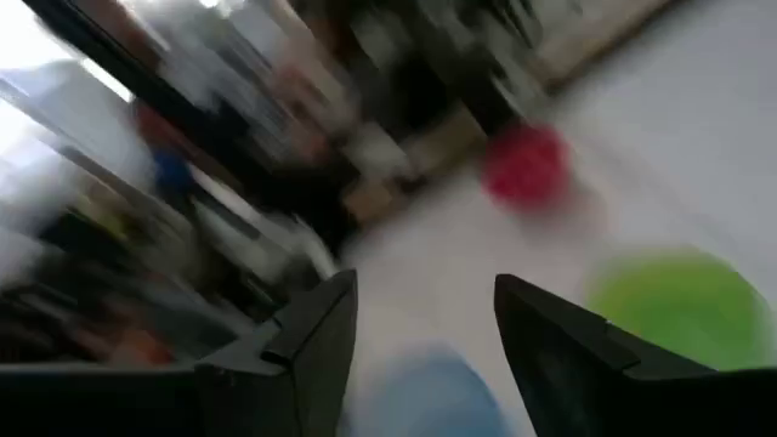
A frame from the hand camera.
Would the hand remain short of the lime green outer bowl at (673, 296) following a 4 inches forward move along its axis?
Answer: yes
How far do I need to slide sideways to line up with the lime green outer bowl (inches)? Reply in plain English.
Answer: To line the gripper up with the lime green outer bowl, it needs to move 8.9 inches to the right.
